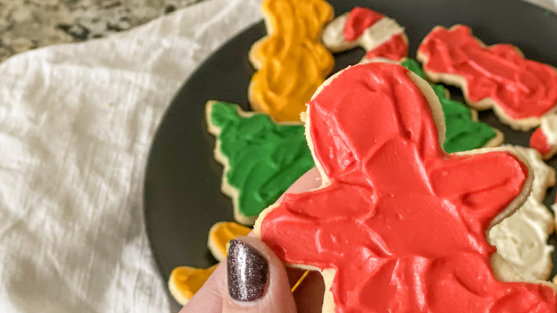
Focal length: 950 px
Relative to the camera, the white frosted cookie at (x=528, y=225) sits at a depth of 16 inches.
